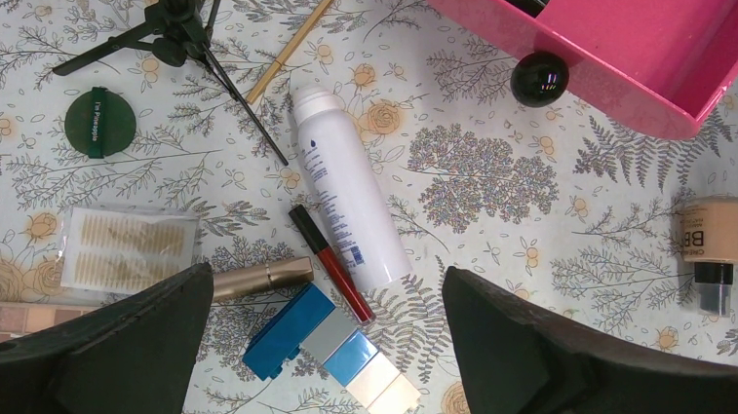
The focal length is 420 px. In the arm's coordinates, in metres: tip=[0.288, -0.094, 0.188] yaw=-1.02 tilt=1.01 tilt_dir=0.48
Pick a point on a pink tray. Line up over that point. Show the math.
Pink tray: at (646, 41)
Going straight down, the gripper lands at: (305, 279)
Error right in the image ≈ 0.198 m
Error up in the image ≈ 0.141 m
Image right, in the arm's axes = (cos(yaw), sin(yaw)) = (cos(-1.02), sin(-1.02)) = (0.523, -0.852)
Image up, in the arm's axes = (-sin(yaw), cos(yaw)) = (0.852, 0.523)
Move = error right × image right + error up × image up = 0.198 × (0.523, -0.852) + 0.141 × (0.852, 0.523) = (0.224, -0.095) m
New position = tip + move = (0.288, -0.094) + (0.224, -0.095) = (0.512, -0.189) m
Distance to move = √(0.224² + (-0.095)²) = 0.243 m
Lined up before moving (within 0.02 m)? 0.243 ≥ 0.02, so no
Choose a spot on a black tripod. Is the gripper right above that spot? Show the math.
Black tripod: at (173, 21)
Going straight down, the gripper lands at: (305, 279)
Error right in the image ≈ -0.087 m
Error up in the image ≈ 0.160 m
Image right, in the arm's axes = (cos(yaw), sin(yaw)) = (cos(-1.02), sin(-1.02)) = (0.523, -0.852)
Image up, in the arm's axes = (-sin(yaw), cos(yaw)) = (0.852, 0.523)
Move = error right × image right + error up × image up = -0.087 × (0.523, -0.852) + 0.160 × (0.852, 0.523) = (0.091, 0.158) m
New position = tip + move = (0.288, -0.094) + (0.091, 0.158) = (0.379, 0.064) m
Distance to move = √(0.091² + 0.158²) = 0.182 m
Lined up (within 0.02 m)? 0.182 ≥ 0.02, so no
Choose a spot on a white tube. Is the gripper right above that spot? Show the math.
White tube: at (336, 162)
Going straight down, the gripper lands at: (305, 279)
Error right in the image ≈ 0.021 m
Error up in the image ≈ 0.082 m
Image right, in the arm's axes = (cos(yaw), sin(yaw)) = (cos(-1.02), sin(-1.02)) = (0.523, -0.852)
Image up, in the arm's axes = (-sin(yaw), cos(yaw)) = (0.852, 0.523)
Move = error right × image right + error up × image up = 0.021 × (0.523, -0.852) + 0.082 × (0.852, 0.523) = (0.081, 0.025) m
New position = tip + move = (0.288, -0.094) + (0.081, 0.025) = (0.369, -0.069) m
Distance to move = √(0.081² + 0.025²) = 0.085 m
Lined up (within 0.02 m)? 0.085 ≥ 0.02, so no
